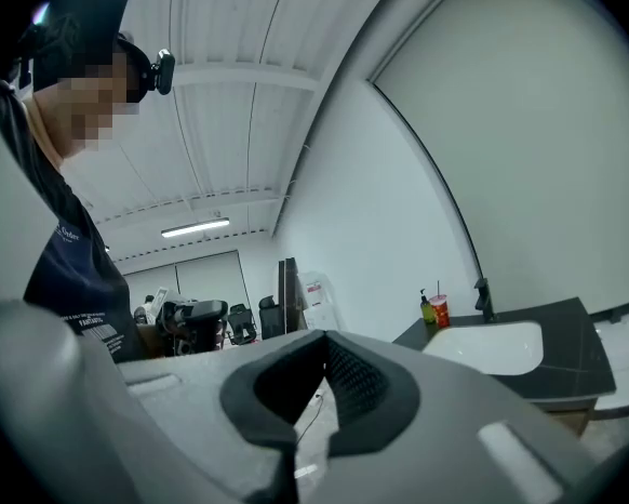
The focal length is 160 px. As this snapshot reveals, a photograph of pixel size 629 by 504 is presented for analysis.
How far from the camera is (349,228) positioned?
4.605ft

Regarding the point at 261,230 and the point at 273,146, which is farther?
the point at 261,230

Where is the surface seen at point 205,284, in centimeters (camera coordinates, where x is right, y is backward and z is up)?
(-274.9, -369.3, -83.1)

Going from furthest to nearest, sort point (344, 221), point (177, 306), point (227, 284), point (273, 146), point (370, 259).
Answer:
point (227, 284), point (273, 146), point (344, 221), point (370, 259), point (177, 306)

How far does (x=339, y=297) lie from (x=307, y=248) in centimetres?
90.6

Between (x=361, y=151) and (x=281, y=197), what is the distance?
1.85m

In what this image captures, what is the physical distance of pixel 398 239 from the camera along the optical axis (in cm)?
95.8

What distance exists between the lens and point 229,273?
396.5 cm

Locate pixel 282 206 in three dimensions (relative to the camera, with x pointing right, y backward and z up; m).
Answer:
(-0.631, -3.107, 0.900)

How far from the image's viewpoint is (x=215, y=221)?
243.0 centimetres

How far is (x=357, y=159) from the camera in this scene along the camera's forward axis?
1.12 meters

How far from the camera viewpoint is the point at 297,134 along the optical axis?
4.953 ft

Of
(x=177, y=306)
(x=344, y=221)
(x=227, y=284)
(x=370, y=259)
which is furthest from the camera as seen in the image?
(x=227, y=284)

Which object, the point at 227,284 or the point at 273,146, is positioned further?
the point at 227,284

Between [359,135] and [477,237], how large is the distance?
3.422 feet

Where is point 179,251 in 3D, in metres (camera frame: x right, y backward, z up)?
(-3.448, -3.545, 0.006)

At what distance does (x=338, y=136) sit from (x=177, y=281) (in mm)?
4632

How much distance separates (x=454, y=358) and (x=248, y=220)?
3849mm

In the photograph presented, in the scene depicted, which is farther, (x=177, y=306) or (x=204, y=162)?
(x=204, y=162)

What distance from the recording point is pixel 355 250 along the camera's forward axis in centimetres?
139.4

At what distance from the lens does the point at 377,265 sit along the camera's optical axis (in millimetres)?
1173

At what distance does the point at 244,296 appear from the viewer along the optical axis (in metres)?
3.95

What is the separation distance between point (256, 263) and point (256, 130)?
3240mm
